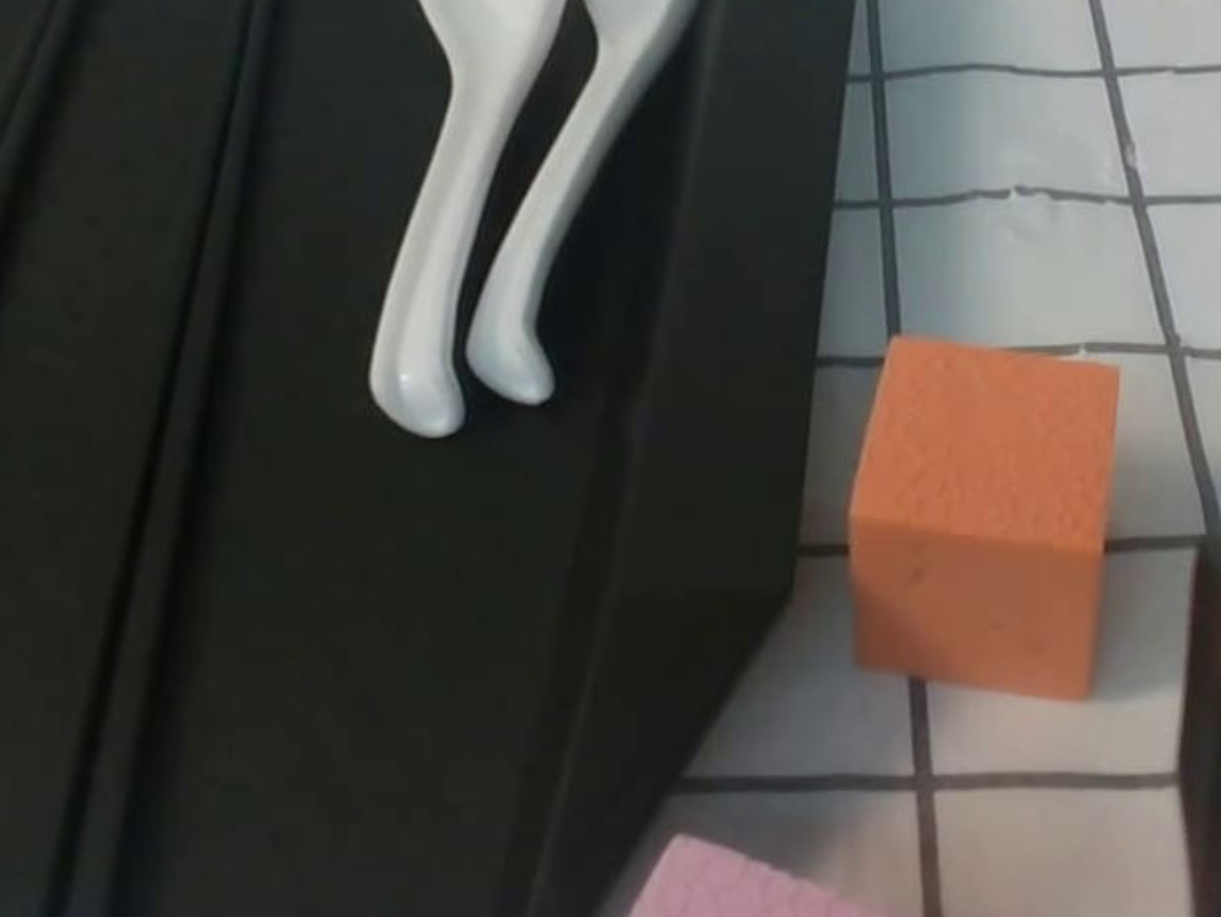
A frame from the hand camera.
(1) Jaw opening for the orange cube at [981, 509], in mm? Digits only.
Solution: 35
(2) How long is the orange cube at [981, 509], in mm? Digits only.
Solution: 50
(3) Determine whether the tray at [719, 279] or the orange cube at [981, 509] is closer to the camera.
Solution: orange cube
